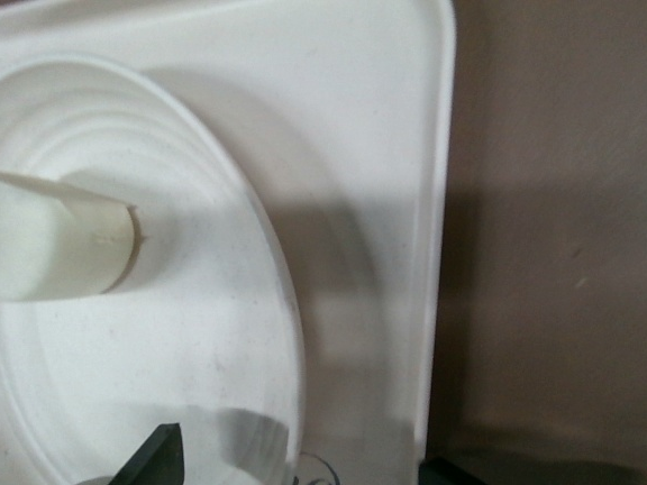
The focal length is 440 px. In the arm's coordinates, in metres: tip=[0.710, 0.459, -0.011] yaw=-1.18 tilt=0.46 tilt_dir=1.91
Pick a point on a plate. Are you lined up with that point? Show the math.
Plate: pixel (147, 371)
Spot straight below the gripper: (311, 429)
Error right in the image ≈ -0.062 m
Error up in the image ≈ 0.020 m
Image right, in the arm's axes = (cos(yaw), sin(yaw)) = (cos(-1.18), sin(-1.18)) = (0.381, -0.925)
Image up, in the arm's axes = (-sin(yaw), cos(yaw)) = (0.925, 0.381)
Move = error right × image right + error up × image up = -0.062 × (0.381, -0.925) + 0.020 × (0.925, 0.381) = (-0.005, 0.065) m
Target = tip + move = (0.710, 0.459) + (-0.005, 0.065) = (0.705, 0.524) m
Length of the move = √((-0.005)² + 0.065²) = 0.065 m
Lined up (within 0.02 m)? 0.065 ≥ 0.02, so no
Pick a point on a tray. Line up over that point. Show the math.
Tray: pixel (360, 170)
Spot straight below the gripper: (311, 429)
Error right in the image ≈ 0.027 m
Error up in the image ≈ 0.093 m
Image right, in the arm's axes = (cos(yaw), sin(yaw)) = (cos(-1.18), sin(-1.18)) = (0.381, -0.925)
Image up, in the arm's axes = (-sin(yaw), cos(yaw)) = (0.925, 0.381)
Move = error right × image right + error up × image up = 0.027 × (0.381, -0.925) + 0.093 × (0.925, 0.381) = (0.096, 0.010) m
Target = tip + move = (0.710, 0.459) + (0.096, 0.010) = (0.806, 0.469) m
Length of the move = √(0.096² + 0.010²) = 0.097 m
Lined up to begin with (within 0.02 m)? 0.097 ≥ 0.02, so no
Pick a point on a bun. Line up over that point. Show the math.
Bun: pixel (51, 253)
Spot straight below the gripper: (311, 429)
Error right in the image ≈ -0.062 m
Error up in the image ≈ 0.069 m
Image right, in the arm's axes = (cos(yaw), sin(yaw)) = (cos(-1.18), sin(-1.18)) = (0.381, -0.925)
Image up, in the arm's axes = (-sin(yaw), cos(yaw)) = (0.925, 0.381)
Move = error right × image right + error up × image up = -0.062 × (0.381, -0.925) + 0.069 × (0.925, 0.381) = (0.040, 0.084) m
Target = tip + move = (0.710, 0.459) + (0.040, 0.084) = (0.750, 0.543) m
Length of the move = √(0.040² + 0.084²) = 0.093 m
Lined up to begin with (within 0.02 m)? 0.093 ≥ 0.02, so no
